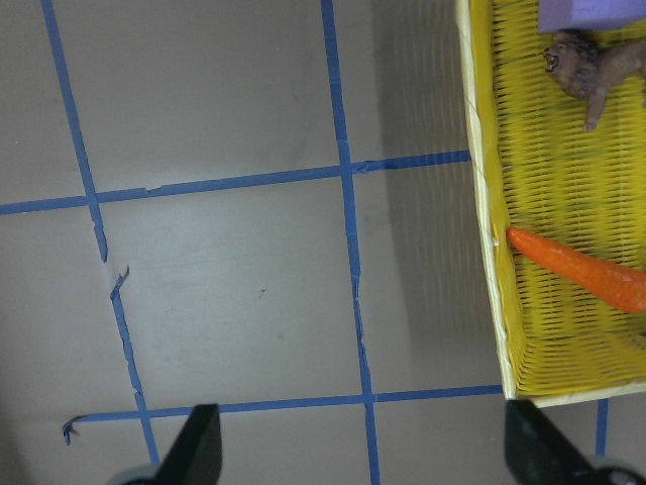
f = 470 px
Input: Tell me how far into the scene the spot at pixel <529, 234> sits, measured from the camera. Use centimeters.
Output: Maybe 39.8 cm.
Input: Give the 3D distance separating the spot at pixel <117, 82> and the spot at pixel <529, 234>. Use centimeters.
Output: Roughly 38.5 cm.
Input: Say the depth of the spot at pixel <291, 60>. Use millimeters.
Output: It's roughly 404 mm from the lens.
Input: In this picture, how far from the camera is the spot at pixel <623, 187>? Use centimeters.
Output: Estimated at 40.8 cm.
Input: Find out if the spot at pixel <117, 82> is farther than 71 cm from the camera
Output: no
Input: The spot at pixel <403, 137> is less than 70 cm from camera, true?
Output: yes
